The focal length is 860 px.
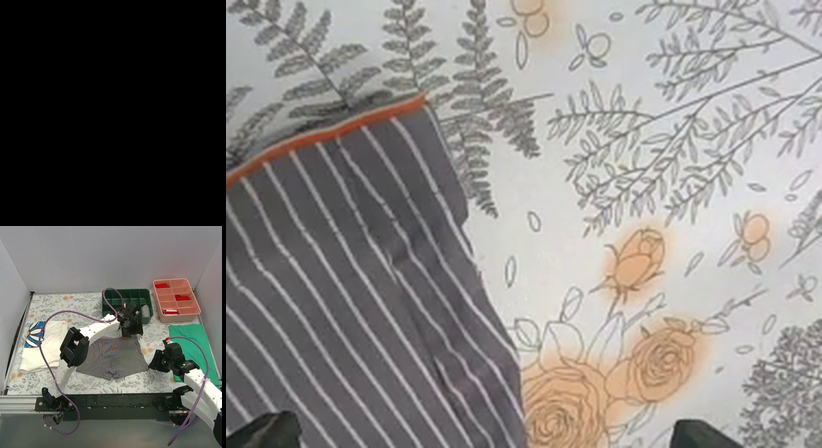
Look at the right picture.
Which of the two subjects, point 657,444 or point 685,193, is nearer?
point 685,193

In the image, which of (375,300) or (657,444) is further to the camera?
(657,444)

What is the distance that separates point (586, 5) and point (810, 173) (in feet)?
0.330

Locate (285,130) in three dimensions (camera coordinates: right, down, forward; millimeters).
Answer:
(-55, -21, 198)

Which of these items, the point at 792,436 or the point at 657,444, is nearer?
the point at 657,444

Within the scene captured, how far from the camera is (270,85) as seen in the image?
19.4 cm

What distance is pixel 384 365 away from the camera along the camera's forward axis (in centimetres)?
22.4

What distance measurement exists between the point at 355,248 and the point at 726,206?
12.2 centimetres

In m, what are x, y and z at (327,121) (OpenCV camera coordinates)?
(-0.045, -0.023, 0.199)

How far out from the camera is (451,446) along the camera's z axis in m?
0.246

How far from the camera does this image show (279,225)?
0.631ft

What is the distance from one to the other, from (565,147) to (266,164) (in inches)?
3.25

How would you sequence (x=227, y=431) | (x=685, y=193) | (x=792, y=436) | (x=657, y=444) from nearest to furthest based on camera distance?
(x=227, y=431) → (x=685, y=193) → (x=657, y=444) → (x=792, y=436)

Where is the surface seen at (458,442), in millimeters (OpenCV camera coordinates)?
(-19, 64, 246)

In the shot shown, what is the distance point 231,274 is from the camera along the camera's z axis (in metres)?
0.192

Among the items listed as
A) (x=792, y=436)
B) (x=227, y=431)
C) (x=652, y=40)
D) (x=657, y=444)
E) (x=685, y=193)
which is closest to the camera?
(x=227, y=431)

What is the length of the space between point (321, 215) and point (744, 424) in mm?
181

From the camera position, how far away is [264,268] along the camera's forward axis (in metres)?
0.196

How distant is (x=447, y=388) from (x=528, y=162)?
0.066 meters

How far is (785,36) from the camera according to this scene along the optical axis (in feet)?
0.851

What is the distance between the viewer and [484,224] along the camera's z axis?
0.230 metres

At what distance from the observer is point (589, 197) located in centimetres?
24.3
